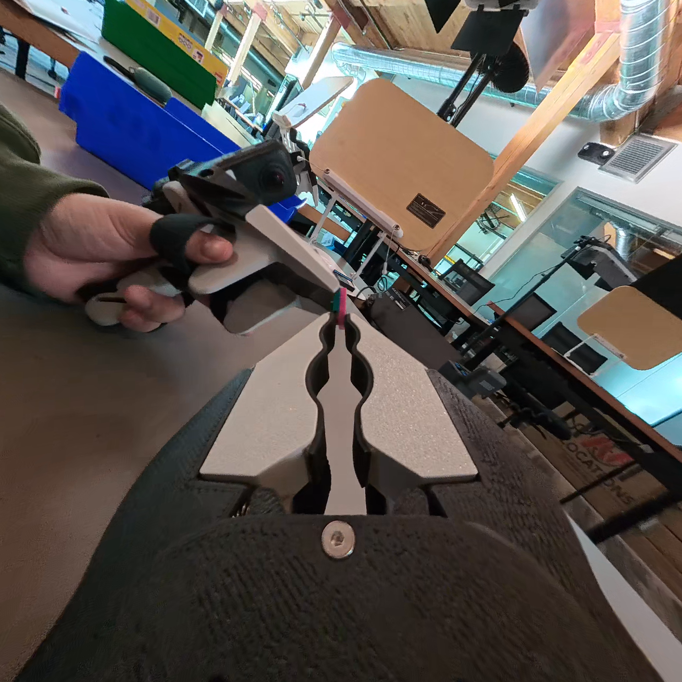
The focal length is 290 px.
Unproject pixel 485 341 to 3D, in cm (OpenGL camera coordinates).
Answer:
(104.4, -0.6, -207.4)

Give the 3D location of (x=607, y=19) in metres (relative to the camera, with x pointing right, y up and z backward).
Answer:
(1.971, 2.379, -2.118)

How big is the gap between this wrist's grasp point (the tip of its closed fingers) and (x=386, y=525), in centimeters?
11.2

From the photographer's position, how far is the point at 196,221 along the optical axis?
0.506 feet

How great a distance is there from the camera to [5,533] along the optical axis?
10.5 centimetres

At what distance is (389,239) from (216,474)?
92.65 inches

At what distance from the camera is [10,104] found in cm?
34.5

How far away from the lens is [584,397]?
1.380 metres

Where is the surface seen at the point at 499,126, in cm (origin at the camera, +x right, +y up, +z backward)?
(212.9, 286.6, -383.2)

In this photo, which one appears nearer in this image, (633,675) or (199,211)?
(633,675)

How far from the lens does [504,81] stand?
1.774 m

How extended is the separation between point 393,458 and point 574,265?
1891mm

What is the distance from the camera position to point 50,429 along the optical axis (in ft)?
0.445

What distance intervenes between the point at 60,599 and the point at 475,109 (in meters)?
5.635

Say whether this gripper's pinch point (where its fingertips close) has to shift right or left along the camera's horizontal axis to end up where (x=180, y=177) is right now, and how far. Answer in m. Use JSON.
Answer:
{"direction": "left", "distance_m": 0.095}

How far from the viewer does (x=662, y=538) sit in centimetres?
253.0

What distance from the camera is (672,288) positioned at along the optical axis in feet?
3.584

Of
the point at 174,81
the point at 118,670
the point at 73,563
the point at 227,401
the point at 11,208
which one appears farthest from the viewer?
the point at 174,81

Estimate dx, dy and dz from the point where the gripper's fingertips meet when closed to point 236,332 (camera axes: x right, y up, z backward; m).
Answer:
(-0.064, -0.008, -0.024)

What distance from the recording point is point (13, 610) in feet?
0.309

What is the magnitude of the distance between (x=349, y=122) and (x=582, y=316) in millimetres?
1315

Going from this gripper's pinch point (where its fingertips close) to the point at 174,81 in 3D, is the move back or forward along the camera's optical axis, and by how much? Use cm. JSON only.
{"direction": "forward", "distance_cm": 70.7}

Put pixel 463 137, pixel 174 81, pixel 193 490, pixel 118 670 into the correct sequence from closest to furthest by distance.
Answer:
pixel 118 670 < pixel 193 490 < pixel 463 137 < pixel 174 81

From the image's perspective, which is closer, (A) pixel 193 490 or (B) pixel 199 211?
(A) pixel 193 490

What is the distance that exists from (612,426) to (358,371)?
1.661 meters

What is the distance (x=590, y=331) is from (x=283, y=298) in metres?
1.598

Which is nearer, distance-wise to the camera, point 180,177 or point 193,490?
point 193,490
